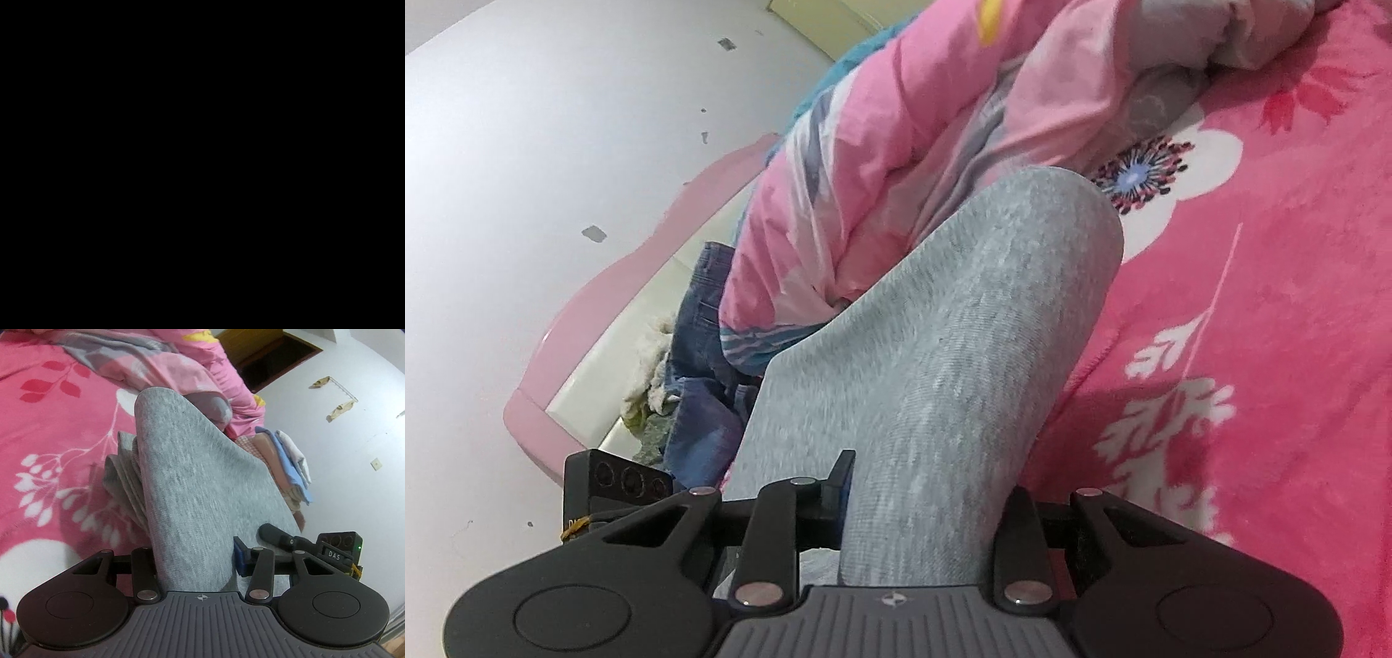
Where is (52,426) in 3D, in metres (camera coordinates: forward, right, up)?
(0.160, -0.180, 0.082)

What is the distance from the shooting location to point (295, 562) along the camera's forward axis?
0.080m

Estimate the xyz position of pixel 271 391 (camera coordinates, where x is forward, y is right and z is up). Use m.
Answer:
(1.783, 0.758, 1.160)

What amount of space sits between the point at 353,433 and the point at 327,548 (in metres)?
1.638

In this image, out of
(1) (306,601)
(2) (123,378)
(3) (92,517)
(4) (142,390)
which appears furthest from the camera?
(4) (142,390)

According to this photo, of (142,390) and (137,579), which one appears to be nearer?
(137,579)

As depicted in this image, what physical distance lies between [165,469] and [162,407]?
1.66 inches

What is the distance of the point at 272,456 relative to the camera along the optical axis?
0.550 m

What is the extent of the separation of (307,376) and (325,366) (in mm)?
295

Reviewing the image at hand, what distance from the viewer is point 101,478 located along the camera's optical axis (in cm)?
19.2

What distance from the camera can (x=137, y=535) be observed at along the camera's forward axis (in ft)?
0.628

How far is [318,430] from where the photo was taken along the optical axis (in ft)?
4.555

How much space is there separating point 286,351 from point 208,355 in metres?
2.277

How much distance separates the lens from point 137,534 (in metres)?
0.192

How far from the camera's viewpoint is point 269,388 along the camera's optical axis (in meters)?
1.803

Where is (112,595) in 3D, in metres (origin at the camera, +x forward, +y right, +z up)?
(0.055, -0.033, -0.036)

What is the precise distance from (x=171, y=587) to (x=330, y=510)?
1.506 m

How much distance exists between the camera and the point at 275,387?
1.755 meters

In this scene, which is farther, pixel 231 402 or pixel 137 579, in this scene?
pixel 231 402

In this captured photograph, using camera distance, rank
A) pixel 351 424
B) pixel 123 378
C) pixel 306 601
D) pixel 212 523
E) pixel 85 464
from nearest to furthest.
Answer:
pixel 306 601 < pixel 212 523 < pixel 85 464 < pixel 123 378 < pixel 351 424

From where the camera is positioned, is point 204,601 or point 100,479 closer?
point 204,601

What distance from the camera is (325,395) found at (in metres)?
1.373

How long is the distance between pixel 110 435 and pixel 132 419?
0.096m
